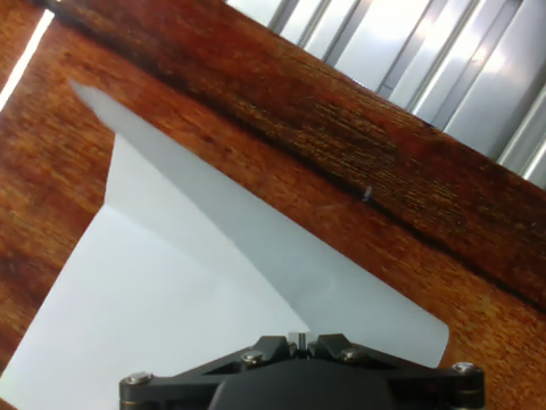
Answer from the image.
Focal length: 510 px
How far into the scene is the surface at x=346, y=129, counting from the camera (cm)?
Roughly 31.8 centimeters
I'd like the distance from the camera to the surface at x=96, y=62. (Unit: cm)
Roughly 33.5 centimeters
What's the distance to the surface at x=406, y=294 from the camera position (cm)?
Roughly 31.8 centimeters
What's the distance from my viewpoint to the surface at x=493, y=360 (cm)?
Roughly 31.4 centimeters
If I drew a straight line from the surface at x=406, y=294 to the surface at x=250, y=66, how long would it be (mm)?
Roughly 173 millimeters
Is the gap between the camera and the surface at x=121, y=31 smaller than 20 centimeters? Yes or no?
No
